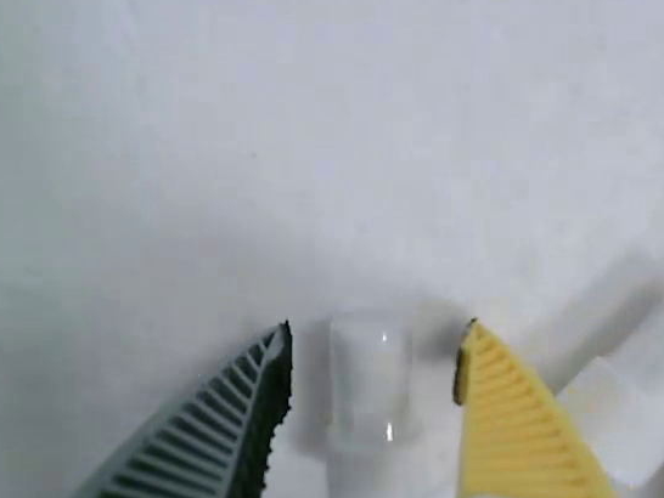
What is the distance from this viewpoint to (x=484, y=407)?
0.102 meters

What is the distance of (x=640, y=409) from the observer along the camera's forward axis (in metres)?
0.139

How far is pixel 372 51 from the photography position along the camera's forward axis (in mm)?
137

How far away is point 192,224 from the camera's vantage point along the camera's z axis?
0.488ft

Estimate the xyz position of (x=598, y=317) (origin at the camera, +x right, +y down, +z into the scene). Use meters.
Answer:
(0.072, 0.019, 0.148)

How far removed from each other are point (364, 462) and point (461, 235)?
0.065m

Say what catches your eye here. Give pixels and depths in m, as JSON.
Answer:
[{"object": "table", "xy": [311, 112], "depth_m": 0.141}]

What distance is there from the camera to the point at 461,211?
14.4 centimetres

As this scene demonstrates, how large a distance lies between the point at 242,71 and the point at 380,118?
0.037 metres

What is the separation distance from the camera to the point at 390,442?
0.144 m

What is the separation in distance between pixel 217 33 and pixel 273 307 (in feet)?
0.237

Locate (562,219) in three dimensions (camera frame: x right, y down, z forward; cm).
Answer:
(6.0, -0.8, 14.4)

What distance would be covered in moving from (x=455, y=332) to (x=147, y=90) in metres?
0.104

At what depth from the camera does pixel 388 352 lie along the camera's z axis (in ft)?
0.460

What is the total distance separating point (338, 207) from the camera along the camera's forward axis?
0.145 m
